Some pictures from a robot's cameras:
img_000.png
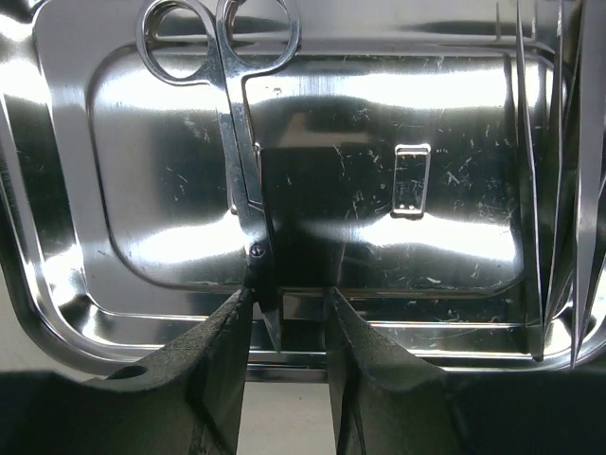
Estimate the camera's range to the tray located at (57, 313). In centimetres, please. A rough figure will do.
about 16 cm
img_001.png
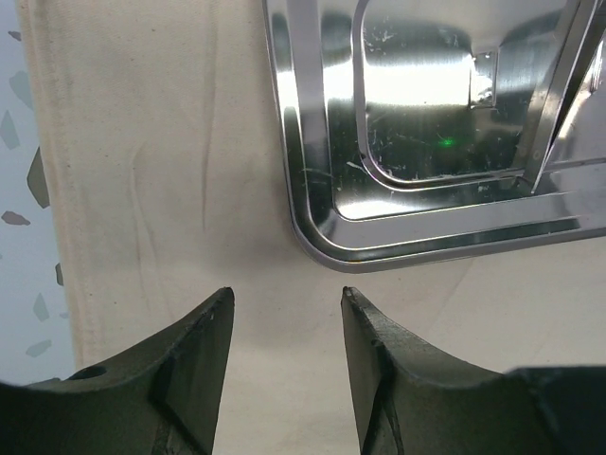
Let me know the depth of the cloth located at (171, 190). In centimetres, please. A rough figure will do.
about 17 cm
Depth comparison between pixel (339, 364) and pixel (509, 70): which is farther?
pixel (339, 364)
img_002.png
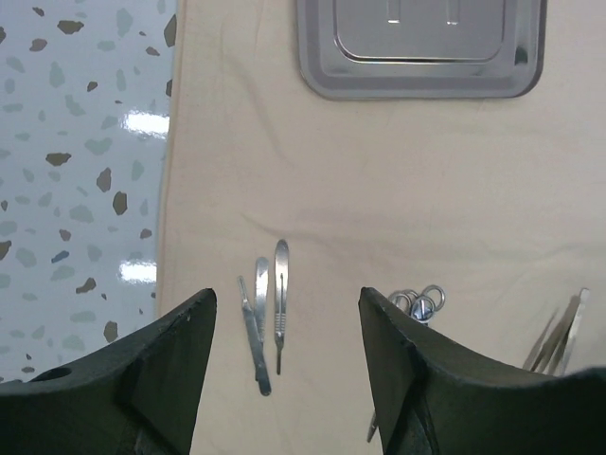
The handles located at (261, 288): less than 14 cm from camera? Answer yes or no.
no
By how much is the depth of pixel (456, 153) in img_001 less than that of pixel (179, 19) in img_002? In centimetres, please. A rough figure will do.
14 cm
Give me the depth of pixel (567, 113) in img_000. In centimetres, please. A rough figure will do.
about 12 cm
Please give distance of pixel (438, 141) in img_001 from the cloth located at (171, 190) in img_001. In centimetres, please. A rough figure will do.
about 12 cm
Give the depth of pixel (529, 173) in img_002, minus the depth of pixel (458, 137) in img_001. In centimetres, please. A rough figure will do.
21 cm
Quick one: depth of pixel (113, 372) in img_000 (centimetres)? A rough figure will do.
about 16 cm
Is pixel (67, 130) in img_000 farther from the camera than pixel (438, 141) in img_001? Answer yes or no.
no
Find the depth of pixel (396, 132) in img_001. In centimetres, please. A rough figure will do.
about 17 cm
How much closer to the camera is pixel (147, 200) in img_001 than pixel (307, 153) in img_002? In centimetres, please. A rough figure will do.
18 cm
